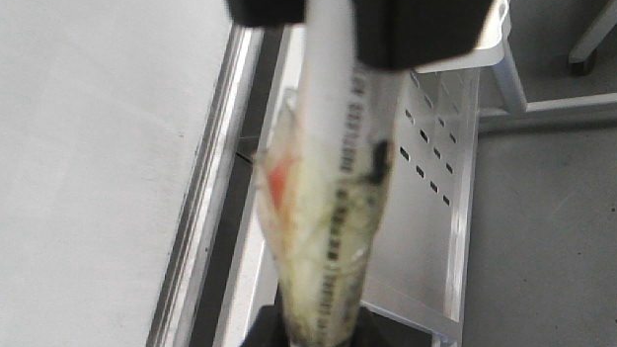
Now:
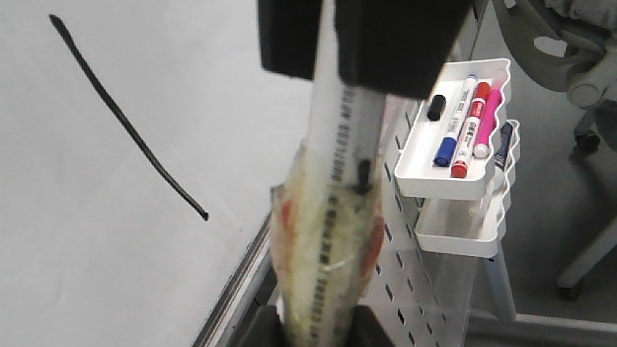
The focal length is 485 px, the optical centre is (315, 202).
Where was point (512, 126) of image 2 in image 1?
out of view
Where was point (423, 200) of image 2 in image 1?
hidden
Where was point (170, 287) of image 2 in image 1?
[106, 236]
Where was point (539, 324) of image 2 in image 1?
[552, 109]
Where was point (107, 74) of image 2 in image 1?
out of view
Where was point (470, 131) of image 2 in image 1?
out of view
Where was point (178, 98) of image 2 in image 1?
out of view
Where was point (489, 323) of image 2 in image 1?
[499, 120]
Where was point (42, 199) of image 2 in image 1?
out of view
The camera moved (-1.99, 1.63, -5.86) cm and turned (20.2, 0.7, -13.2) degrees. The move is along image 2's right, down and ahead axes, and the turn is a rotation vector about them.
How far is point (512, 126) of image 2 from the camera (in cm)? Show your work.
Match in image 1: out of view, so can't triangulate
Depth ≈ 58.0 cm
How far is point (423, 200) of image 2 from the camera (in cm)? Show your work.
Match in image 1: hidden, so can't triangulate
Depth ≈ 55.6 cm
